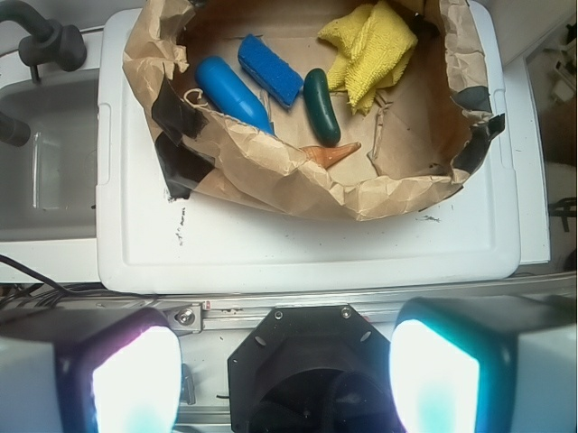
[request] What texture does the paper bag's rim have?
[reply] Crumpled and wrinkled
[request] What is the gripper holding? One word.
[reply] Nothing
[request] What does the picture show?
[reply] An open brown paper bag on a white surface holds a yellow cloth and blue, green and orange items, with a sink to the left and an empty gripper below.
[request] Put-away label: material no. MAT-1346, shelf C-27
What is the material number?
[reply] MAT-1346
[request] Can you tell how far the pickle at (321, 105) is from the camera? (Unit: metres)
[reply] The range from the camera to the pickle at (321, 105) is 0.26 m.
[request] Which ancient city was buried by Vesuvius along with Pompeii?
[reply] Herculaneum
